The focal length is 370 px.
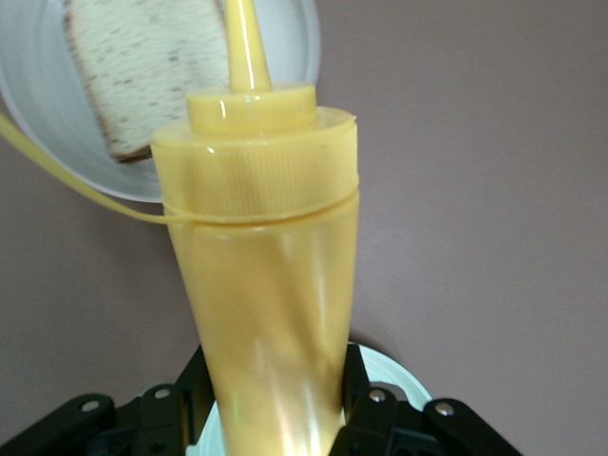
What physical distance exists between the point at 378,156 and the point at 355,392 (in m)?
0.19

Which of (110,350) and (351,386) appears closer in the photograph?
(351,386)

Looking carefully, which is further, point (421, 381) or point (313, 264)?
point (421, 381)

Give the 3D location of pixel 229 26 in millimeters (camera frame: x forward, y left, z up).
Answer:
(92, 19, 51)

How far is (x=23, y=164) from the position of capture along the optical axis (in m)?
0.25

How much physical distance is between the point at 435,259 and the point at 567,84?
16.8 centimetres

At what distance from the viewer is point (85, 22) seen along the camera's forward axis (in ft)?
0.77

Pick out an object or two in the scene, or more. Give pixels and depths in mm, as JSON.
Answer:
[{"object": "bread", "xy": [142, 66], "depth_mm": 239}, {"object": "bottle", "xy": [260, 285], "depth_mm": 98}, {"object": "plate", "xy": [39, 123], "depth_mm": 235}]

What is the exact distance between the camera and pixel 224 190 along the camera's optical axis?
8.6 cm

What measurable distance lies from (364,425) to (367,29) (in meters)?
0.26

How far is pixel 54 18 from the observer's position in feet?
0.78

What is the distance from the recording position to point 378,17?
0.26 metres

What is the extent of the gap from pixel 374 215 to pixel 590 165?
175mm

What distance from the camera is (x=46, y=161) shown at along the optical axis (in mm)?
253

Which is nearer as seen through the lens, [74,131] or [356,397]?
[356,397]

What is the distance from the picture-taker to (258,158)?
0.08 meters

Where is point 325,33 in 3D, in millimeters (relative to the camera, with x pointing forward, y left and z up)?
(262, -14, 141)

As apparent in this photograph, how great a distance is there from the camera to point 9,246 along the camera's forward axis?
255 millimetres
